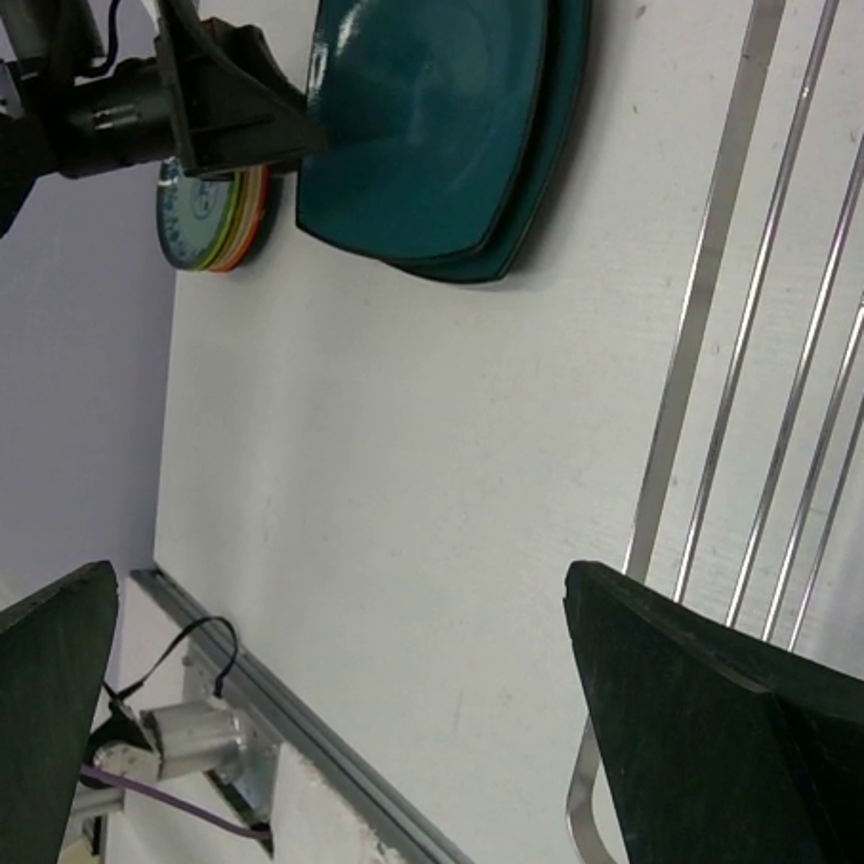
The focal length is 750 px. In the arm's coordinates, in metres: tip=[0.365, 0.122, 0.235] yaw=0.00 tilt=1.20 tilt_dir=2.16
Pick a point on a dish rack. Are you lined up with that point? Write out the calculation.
Dish rack: at (792, 491)
Going straight down, the gripper lands at: (857, 536)
Error right in the picture ≈ -0.023 m
Error up in the picture ≈ 0.018 m
Picture right, in the arm's axes = (cos(yaw), sin(yaw)) = (cos(0.00), sin(0.00)) = (1.000, 0.000)
Picture up, in the arm's axes = (-sin(yaw), cos(yaw)) = (0.000, 1.000)
Move = error right · picture right + error up · picture up = -0.023 · (1.000, 0.000) + 0.018 · (0.000, 1.000) = (-0.023, 0.018) m
New position = tip + move = (0.365, 0.122) + (-0.023, 0.018) = (0.342, 0.140) m
Distance to move = √((-0.023)² + 0.018²) = 0.029 m
Lined up (within 0.02 m)? 0.029 ≥ 0.02, so no
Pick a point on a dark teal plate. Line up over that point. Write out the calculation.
Dark teal plate: at (424, 86)
Going straight down, the gripper lands at: (857, 536)
Error right in the picture ≈ -0.215 m
Error up in the picture ≈ 0.269 m
Picture right, in the arm's axes = (cos(yaw), sin(yaw)) = (cos(0.00), sin(0.00)) = (1.000, 0.000)
Picture up, in the arm's axes = (-sin(yaw), cos(yaw)) = (0.000, 1.000)
Move = error right · picture right + error up · picture up = -0.215 · (1.000, 0.000) + 0.269 · (0.000, 1.000) = (-0.215, 0.269) m
New position = tip + move = (0.365, 0.122) + (-0.215, 0.269) = (0.150, 0.391) m
Distance to move = √((-0.215)² + 0.269²) = 0.344 m
Lined up before the move (within 0.02 m)? 0.344 ≥ 0.02, so no
